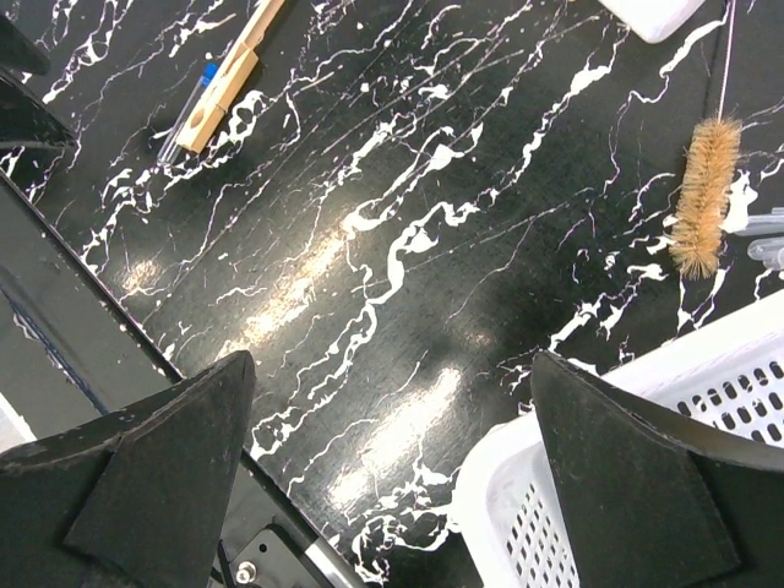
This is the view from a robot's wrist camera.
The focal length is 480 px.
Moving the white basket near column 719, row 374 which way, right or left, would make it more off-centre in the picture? Right
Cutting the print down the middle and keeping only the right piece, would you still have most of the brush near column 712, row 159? Yes
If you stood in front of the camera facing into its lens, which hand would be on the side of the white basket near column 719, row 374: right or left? Left
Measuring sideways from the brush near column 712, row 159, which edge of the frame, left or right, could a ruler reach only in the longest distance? Left
